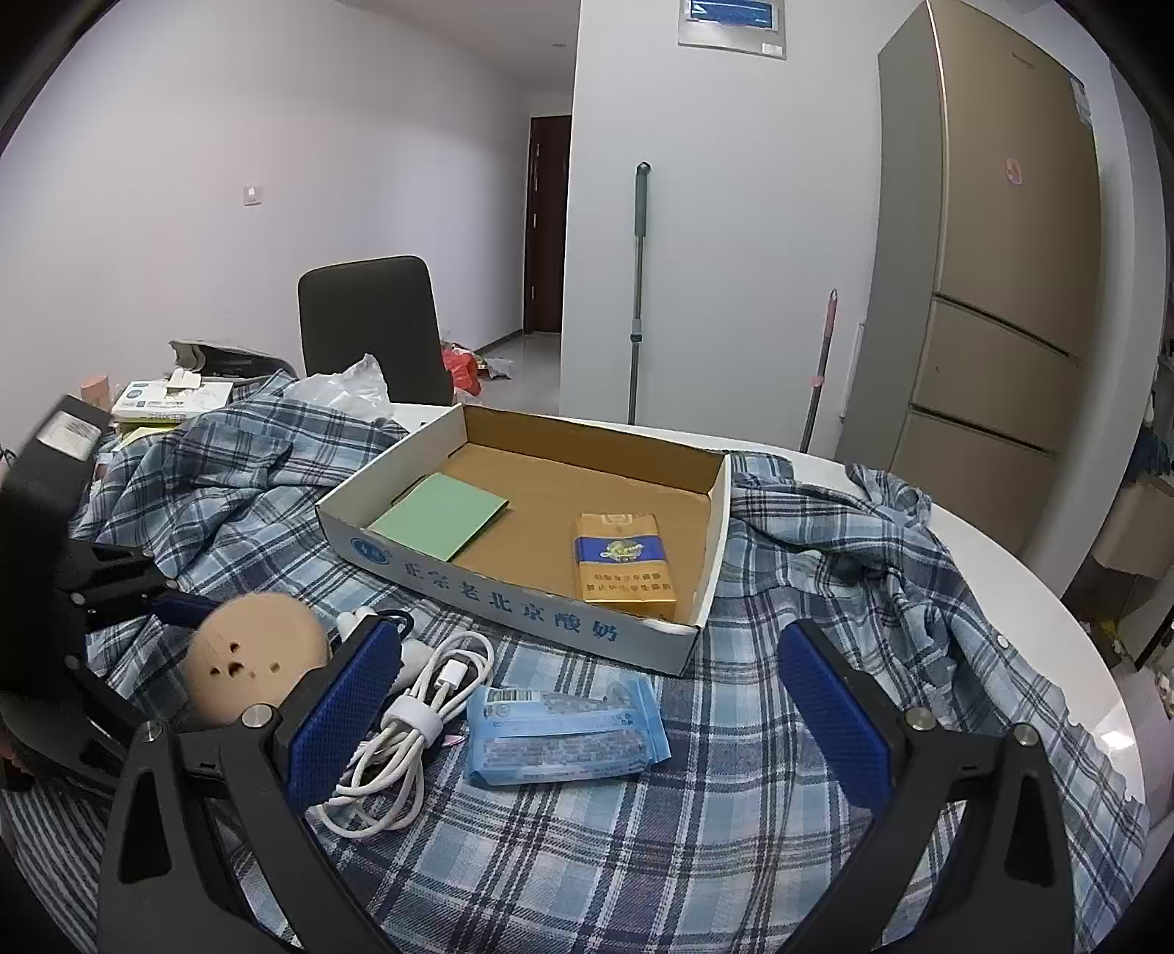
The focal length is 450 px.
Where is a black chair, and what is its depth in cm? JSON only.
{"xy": [375, 331], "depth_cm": 98.2}
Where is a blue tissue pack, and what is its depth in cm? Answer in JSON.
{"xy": [566, 734], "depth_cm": 15.6}
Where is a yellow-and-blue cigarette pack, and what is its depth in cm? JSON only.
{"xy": [624, 566], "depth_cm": 25.6}
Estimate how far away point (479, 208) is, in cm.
285.1
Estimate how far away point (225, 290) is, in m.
1.19
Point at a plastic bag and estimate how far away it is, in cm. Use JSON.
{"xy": [345, 390], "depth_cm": 43.0}
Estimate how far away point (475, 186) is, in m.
2.70
